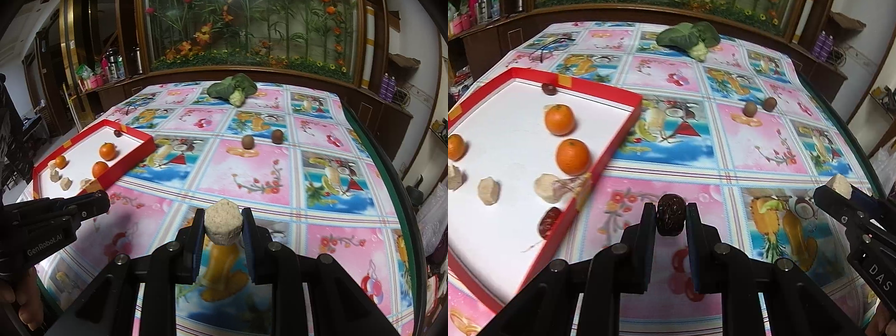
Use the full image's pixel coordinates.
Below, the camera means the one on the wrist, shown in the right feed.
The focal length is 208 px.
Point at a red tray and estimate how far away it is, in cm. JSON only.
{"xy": [602, 159], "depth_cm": 17.4}
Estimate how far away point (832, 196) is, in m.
0.121
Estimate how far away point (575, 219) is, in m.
0.154
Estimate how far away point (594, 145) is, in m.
0.208
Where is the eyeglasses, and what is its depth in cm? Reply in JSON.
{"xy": [551, 45], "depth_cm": 38.7}
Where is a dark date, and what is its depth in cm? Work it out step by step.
Location: (670, 214)
Opposite edges: (671, 193), (671, 236)
Size in pixels = 236 - 193 = 43 px
True size ~ 2.6 cm
Distance from the camera = focal length * true size / size in pixels = 208 * 2.6 / 43 = 12.6 cm
